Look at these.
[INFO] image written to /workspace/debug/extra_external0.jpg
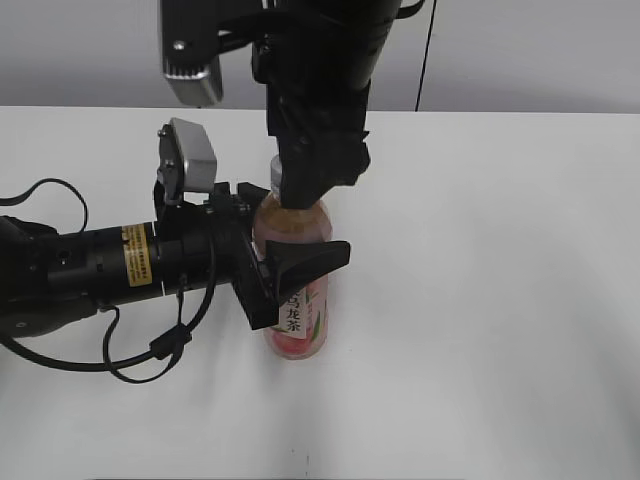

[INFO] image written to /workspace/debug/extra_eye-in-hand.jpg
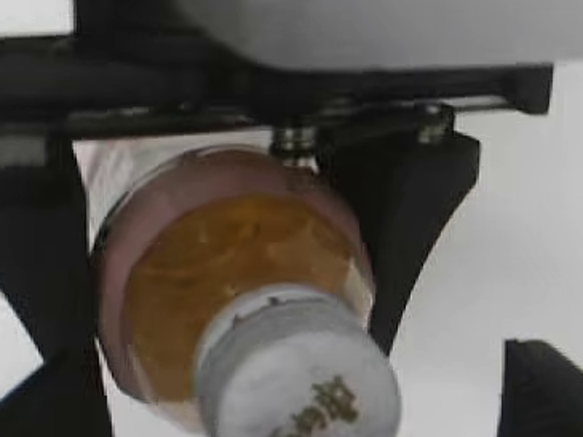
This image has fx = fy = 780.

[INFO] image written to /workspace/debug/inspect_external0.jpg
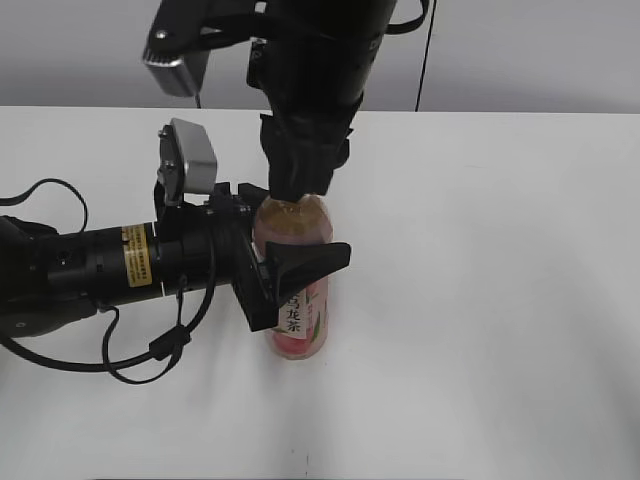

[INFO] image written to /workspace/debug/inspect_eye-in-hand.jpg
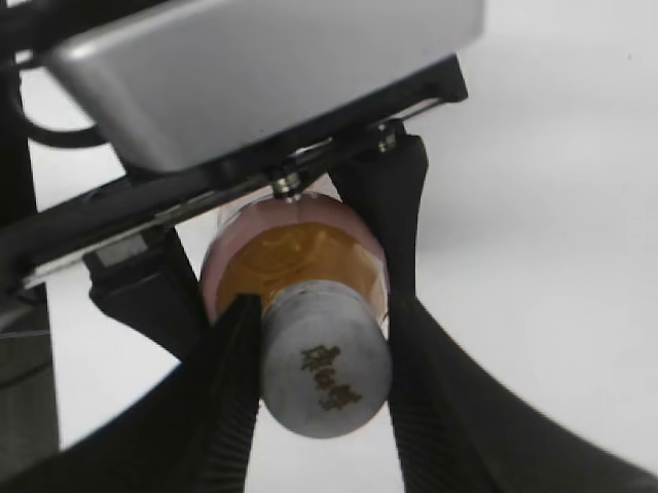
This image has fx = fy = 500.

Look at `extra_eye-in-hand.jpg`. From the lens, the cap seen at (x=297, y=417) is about 4 inches away.
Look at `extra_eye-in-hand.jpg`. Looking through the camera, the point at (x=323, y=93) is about 5 inches away.
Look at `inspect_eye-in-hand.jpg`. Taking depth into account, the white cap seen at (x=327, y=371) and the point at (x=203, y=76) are 2 inches apart.
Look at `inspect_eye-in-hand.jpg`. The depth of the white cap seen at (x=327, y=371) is 4 inches.
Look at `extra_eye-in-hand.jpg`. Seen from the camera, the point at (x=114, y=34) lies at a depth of 5 inches.
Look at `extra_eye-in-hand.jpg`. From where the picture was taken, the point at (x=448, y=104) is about 7 inches away.
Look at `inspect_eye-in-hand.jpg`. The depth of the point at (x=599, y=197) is 14 inches.
